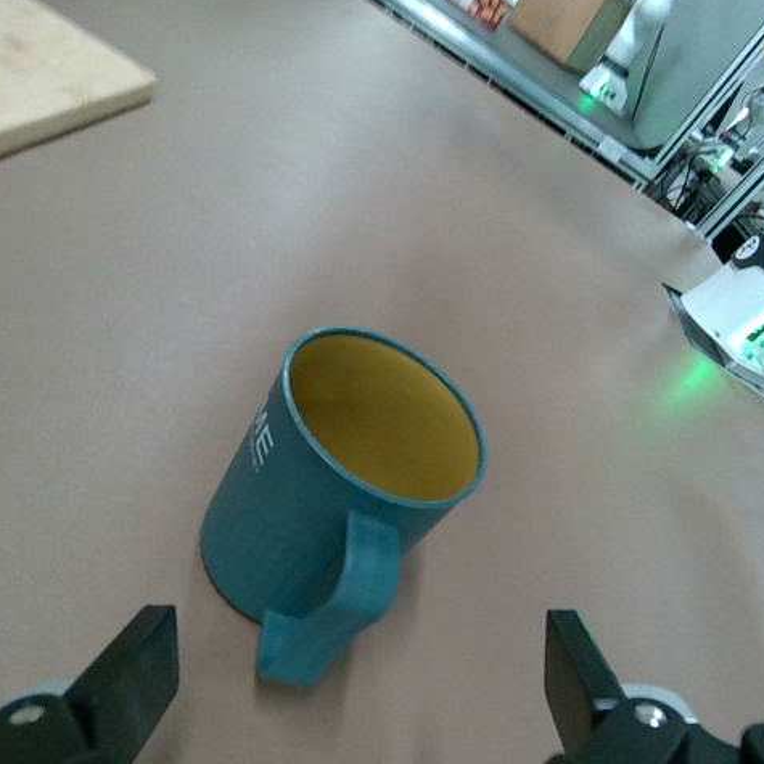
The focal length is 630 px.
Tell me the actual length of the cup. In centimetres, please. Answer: 11.8 centimeters.
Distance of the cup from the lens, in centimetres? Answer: 26.2 centimeters.
